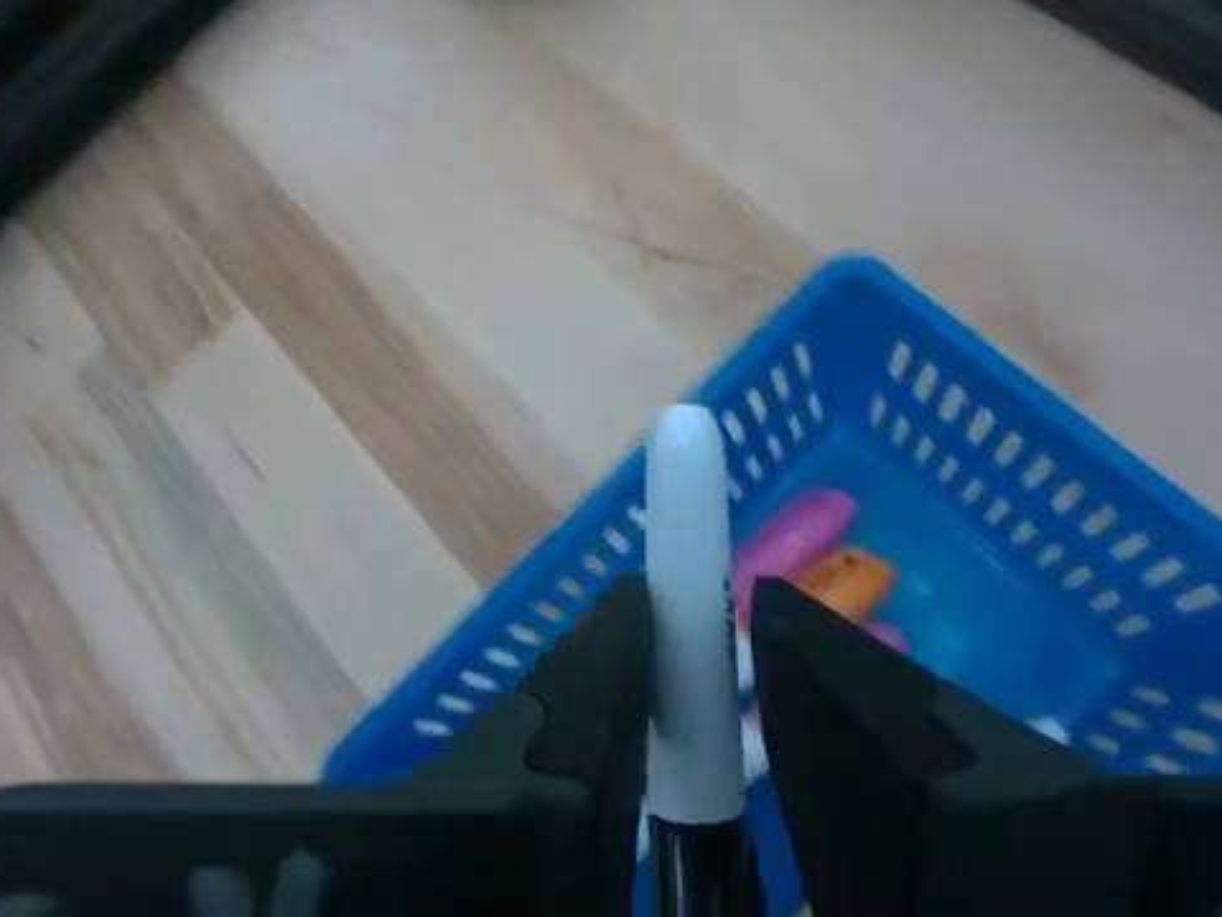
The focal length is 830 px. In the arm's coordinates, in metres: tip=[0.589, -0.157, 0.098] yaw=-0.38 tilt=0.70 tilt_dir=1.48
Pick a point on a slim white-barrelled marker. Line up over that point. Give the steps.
Slim white-barrelled marker: at (688, 551)
Where the gripper would land: (698, 602)
Offset right in the image ~ 0.000 m
Offset up in the image ~ 0.005 m
Image right, in the arm's axes = (cos(yaw), sin(yaw)) = (cos(-0.38), sin(-0.38)) = (0.929, -0.371)
Image up, in the arm's axes = (-sin(yaw), cos(yaw)) = (0.371, 0.929)
Move = offset right * image right + offset up * image up = 0.000 * (0.929, -0.371) + 0.005 * (0.371, 0.929) = (0.002, 0.005) m
Target = tip + move = (0.589, -0.157) + (0.002, 0.005) = (0.591, -0.152) m
Distance to move = sqrt(0.002**2 + 0.005**2) = 0.005 m
Lined up before the move (within 0.02 m)? 0.005 < 0.02, so yes
